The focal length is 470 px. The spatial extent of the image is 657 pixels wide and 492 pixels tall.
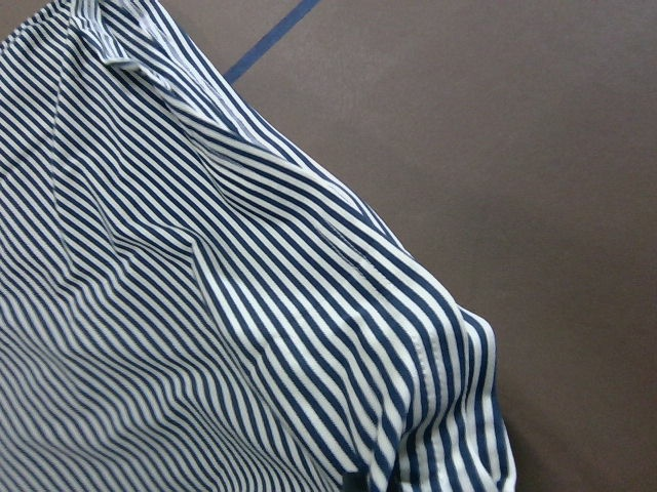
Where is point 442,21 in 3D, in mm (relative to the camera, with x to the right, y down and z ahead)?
(68, -135, 285)

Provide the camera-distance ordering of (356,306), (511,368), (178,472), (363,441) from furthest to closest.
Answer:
(178,472) → (511,368) → (356,306) → (363,441)

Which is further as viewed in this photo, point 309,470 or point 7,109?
point 7,109

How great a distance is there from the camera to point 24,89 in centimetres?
33.9

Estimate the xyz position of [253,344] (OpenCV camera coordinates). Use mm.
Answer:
(-36, 48, 226)

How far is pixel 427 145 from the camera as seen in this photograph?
0.895 ft

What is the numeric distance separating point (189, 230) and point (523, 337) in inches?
7.38

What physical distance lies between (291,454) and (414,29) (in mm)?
251

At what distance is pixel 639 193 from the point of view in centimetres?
24.0

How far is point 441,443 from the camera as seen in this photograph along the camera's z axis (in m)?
0.19

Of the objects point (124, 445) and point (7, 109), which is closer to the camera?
point (124, 445)

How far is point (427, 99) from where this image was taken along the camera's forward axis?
10.95 inches

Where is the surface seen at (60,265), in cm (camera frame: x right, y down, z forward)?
(-17.1, 1.4, 30.0)

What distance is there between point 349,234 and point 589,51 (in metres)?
0.17

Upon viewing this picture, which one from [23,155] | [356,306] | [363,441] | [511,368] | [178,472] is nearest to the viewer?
[363,441]

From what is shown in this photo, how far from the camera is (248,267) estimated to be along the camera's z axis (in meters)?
0.25

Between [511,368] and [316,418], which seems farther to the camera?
[511,368]

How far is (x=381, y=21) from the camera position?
29.6 cm

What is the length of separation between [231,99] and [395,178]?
0.361 ft

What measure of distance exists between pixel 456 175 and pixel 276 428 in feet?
0.54

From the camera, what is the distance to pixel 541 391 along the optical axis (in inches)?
9.15

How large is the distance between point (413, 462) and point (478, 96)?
0.647 feet

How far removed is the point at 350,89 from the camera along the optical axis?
29.2 centimetres
